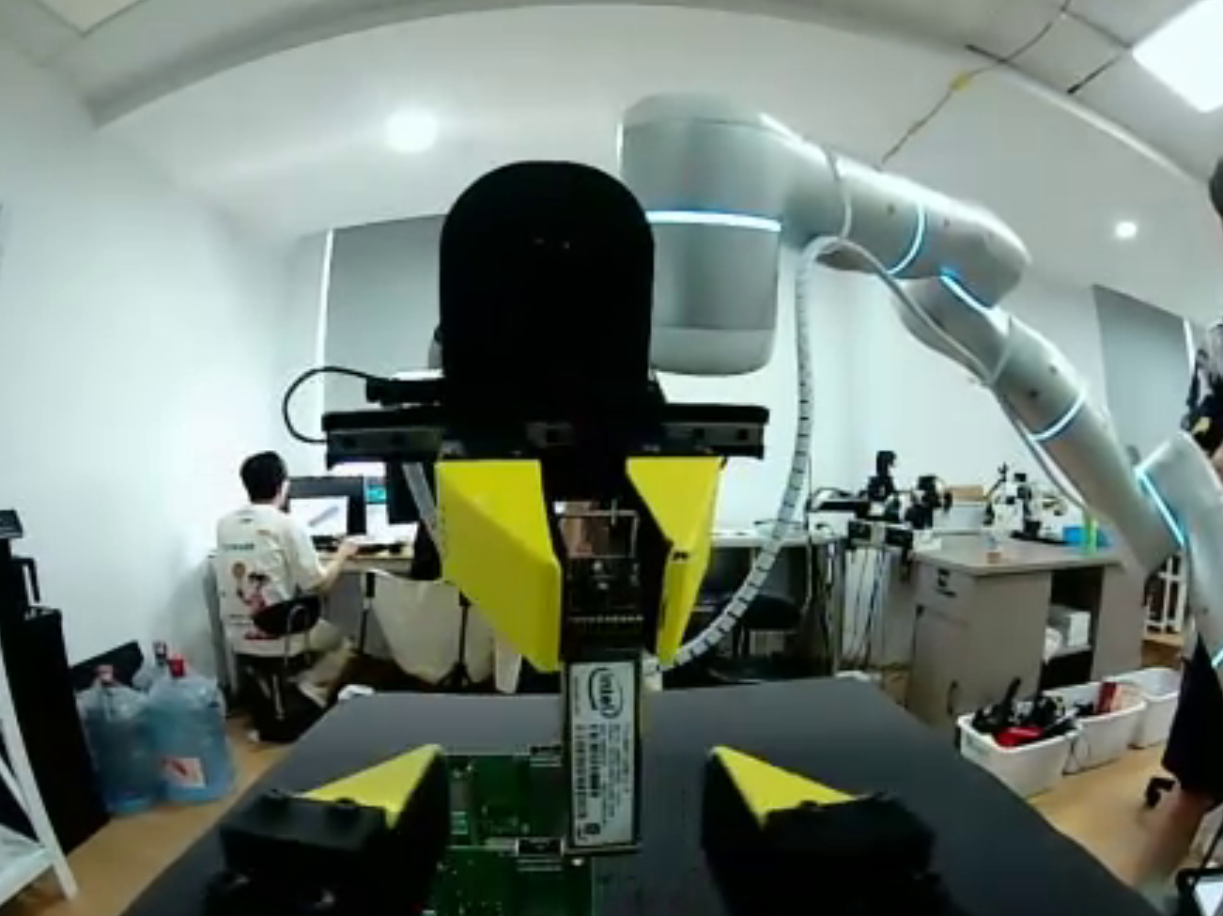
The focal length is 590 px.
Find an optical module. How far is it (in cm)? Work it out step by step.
Location: (601, 753)
Edge pixels: (567, 756), (641, 756)
Size in the image = 641 - 567 = 74 px
True size ≈ 1.3 cm
Depth = focal length · true size / size in the image = 590 · 1.3 / 74 = 10.4 cm
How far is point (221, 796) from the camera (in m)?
1.61
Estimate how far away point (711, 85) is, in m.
1.81
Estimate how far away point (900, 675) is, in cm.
252.1
